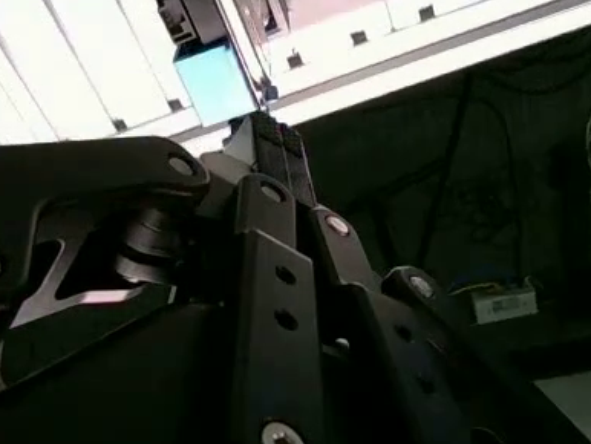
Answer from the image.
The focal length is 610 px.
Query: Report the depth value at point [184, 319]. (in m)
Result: 0.09 m
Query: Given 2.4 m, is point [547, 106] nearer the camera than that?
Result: Yes
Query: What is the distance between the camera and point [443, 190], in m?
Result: 1.41 m
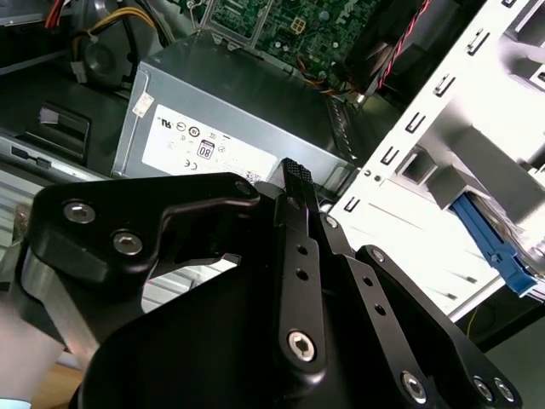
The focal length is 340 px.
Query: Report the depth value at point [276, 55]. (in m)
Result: 0.31 m
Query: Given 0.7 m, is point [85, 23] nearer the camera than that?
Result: Yes
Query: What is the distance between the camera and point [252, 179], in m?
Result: 0.22 m
